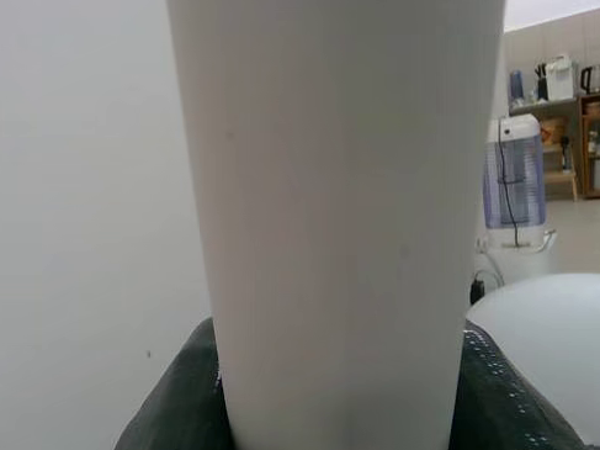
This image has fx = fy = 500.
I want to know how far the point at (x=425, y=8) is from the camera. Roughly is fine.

roughly 5 centimeters

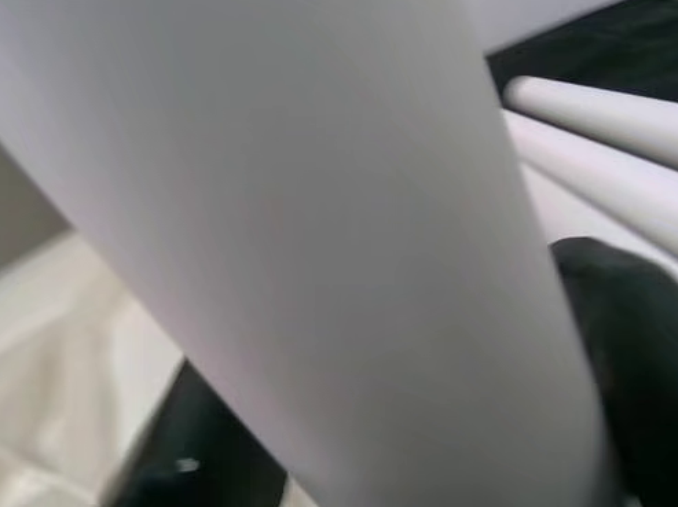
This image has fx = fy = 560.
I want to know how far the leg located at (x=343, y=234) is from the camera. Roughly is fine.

roughly 5 centimeters

